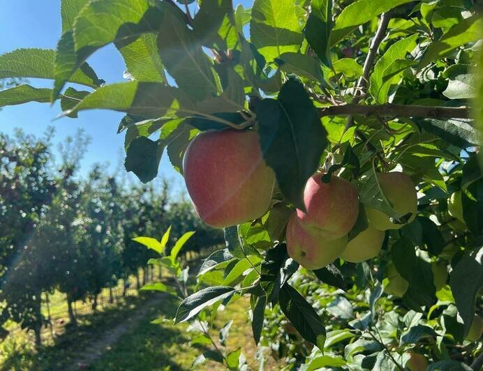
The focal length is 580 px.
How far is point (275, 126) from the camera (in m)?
0.428
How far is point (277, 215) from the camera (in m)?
0.663
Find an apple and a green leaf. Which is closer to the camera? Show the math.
Apple: pixel (227, 177), depth ≈ 51.6 cm
Green leaf: pixel (290, 139), depth ≈ 42.6 cm
Depths: 42.6 < 51.6
Closer: green leaf
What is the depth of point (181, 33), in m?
0.464
